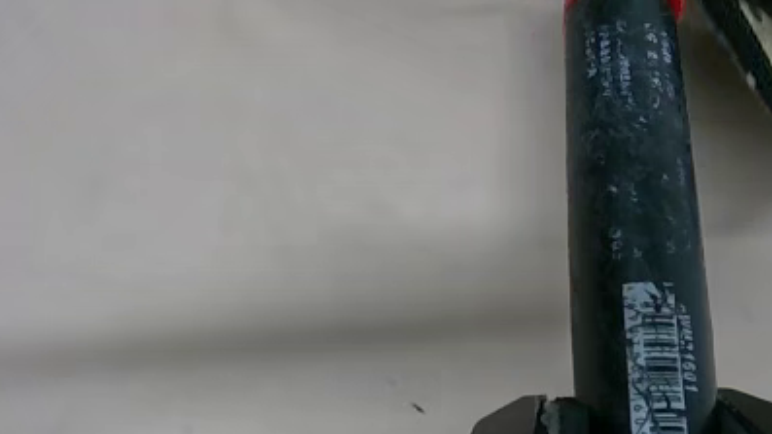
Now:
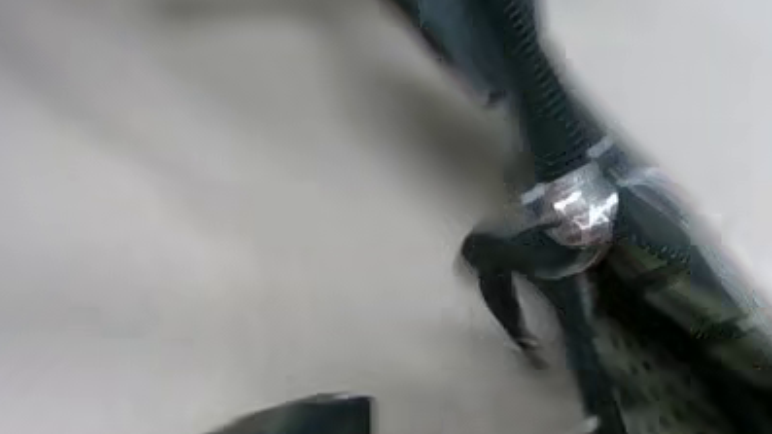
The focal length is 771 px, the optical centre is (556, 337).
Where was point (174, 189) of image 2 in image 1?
out of view
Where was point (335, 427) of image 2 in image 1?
on the gripper
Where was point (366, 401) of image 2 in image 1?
on the gripper
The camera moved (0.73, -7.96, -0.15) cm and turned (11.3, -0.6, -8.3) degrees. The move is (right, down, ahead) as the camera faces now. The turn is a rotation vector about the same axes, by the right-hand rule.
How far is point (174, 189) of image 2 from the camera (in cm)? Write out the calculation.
Match in image 1: out of view, so can't triangulate
Estimated depth: about 18.3 cm
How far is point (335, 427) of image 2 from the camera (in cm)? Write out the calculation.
Match in image 1: it moves with the camera, so can't triangulate
Estimated depth: about 8.8 cm
